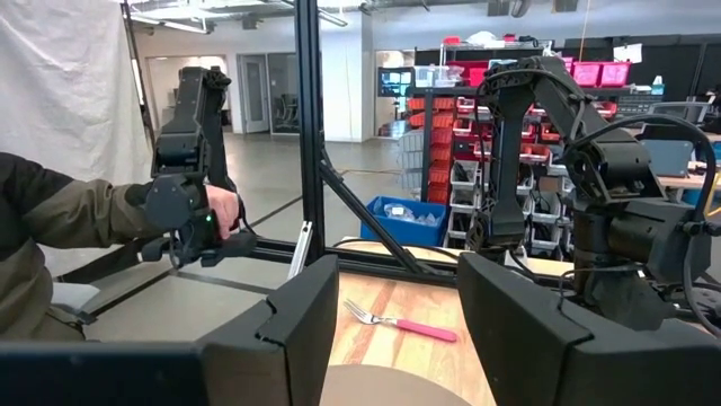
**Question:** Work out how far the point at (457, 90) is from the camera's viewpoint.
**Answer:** 257.2 cm

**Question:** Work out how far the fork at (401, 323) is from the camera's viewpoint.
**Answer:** 62.5 cm

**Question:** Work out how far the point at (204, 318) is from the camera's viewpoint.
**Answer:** 225.8 cm

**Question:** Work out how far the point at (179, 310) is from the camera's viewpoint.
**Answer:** 234.2 cm

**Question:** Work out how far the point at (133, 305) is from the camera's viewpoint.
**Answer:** 240.3 cm

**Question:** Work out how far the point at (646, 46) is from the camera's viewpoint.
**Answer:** 407.1 cm

